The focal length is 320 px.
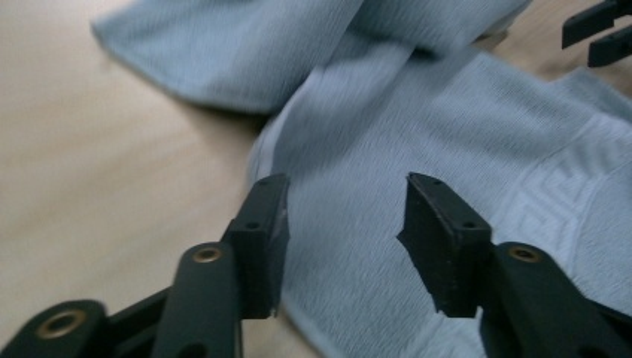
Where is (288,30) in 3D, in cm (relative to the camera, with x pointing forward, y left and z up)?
(15.8, 1.4, 7.3)

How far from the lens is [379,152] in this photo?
7.18 inches

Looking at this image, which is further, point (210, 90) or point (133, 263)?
point (210, 90)

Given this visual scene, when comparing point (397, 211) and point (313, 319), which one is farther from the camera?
point (397, 211)

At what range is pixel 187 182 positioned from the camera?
0.152 meters

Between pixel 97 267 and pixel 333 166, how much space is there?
0.369ft

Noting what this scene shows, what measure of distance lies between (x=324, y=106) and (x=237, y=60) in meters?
0.052

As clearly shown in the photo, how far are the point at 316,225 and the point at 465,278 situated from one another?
86 mm

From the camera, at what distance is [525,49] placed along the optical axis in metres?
0.313

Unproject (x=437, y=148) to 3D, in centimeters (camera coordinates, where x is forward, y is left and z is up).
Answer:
(19.5, -7.3, 1.9)

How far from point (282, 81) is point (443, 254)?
4.82 inches

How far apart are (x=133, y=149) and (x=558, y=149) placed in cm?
26.2

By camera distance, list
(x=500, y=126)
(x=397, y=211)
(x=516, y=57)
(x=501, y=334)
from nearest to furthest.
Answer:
(x=501, y=334), (x=397, y=211), (x=500, y=126), (x=516, y=57)

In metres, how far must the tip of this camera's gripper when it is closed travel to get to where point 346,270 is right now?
0.046

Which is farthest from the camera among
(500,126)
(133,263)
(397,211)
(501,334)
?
(500,126)

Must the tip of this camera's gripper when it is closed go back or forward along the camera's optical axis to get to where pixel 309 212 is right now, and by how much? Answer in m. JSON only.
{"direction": "forward", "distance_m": 0.042}

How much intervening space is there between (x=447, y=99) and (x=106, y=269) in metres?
0.210

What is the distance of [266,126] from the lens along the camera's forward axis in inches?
6.93

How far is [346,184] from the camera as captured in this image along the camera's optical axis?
0.168m

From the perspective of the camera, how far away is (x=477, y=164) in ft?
0.645

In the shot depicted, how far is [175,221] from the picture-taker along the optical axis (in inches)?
5.53

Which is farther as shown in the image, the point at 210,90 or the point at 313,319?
the point at 210,90

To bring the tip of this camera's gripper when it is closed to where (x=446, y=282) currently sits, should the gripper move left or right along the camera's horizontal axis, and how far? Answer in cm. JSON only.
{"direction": "right", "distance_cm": 2.1}

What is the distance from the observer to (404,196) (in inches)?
6.73

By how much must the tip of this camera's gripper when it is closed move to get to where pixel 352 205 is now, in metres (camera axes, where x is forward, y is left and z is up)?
(0.048, -0.009, -0.005)

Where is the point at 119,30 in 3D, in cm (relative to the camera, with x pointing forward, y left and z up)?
(19.2, 11.8, 8.9)

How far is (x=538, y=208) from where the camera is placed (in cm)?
19.0
